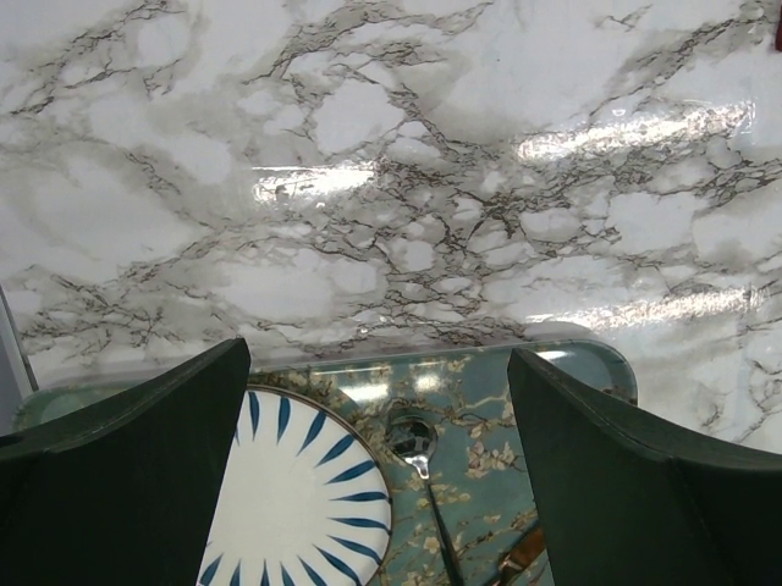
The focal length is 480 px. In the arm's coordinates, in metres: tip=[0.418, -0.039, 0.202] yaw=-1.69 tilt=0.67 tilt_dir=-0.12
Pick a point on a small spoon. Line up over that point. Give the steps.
Small spoon: at (411, 436)
Where the gripper would land: (384, 273)
Error right in the image ~ 0.018 m
Error up in the image ~ -0.107 m
Image right, in the arm's axes = (cos(yaw), sin(yaw)) = (cos(-1.69), sin(-1.69)) = (-0.119, -0.993)
Image up, in the arm's axes = (-sin(yaw), cos(yaw)) = (0.993, -0.119)
Move = error right * image right + error up * image up = 0.018 * (-0.119, -0.993) + (-0.107) * (0.993, -0.119) = (-0.108, -0.005) m
Goal = tip + move = (0.418, -0.039) + (-0.108, -0.005) = (0.310, -0.044) m
Length of the move = sqrt((-0.108)**2 + (-0.005)**2) = 0.108 m
Already lined up (within 0.02 m)? 0.108 >= 0.02, so no
